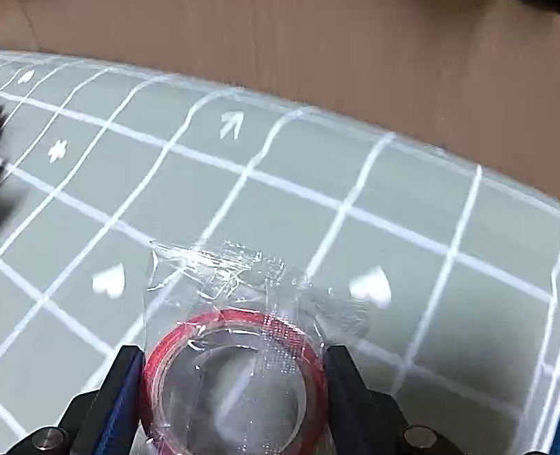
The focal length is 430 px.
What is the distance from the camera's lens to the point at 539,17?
5.39 inches

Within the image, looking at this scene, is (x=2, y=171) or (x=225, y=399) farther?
(x=2, y=171)

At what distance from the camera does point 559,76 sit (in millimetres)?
149

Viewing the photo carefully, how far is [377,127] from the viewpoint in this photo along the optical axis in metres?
0.218

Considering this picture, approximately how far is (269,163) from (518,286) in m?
0.122

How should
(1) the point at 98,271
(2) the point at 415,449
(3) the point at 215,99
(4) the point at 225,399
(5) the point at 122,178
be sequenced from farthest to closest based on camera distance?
(3) the point at 215,99 > (5) the point at 122,178 > (1) the point at 98,271 > (4) the point at 225,399 > (2) the point at 415,449

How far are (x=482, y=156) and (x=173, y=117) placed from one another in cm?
16.7

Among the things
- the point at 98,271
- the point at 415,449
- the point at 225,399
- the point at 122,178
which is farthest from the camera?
the point at 122,178

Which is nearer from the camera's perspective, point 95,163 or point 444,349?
point 444,349

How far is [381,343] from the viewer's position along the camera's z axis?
14.5cm

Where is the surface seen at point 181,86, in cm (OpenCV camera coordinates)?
(-5.8, -8.5, 24.3)

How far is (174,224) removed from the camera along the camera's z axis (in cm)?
18.4

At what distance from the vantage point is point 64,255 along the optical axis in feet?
0.590

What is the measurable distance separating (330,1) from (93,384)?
0.649 feet

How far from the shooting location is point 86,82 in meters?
0.260

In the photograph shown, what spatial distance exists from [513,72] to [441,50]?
0.114 feet

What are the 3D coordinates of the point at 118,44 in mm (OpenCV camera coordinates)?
(-116, -137, 278)

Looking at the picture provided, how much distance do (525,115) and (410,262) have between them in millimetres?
94

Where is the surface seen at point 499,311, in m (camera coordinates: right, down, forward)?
(0.084, 0.031, 0.145)

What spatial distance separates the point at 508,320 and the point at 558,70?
0.108 m

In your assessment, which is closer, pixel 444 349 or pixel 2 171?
pixel 444 349

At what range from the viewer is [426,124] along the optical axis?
0.681ft

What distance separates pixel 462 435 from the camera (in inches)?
4.76
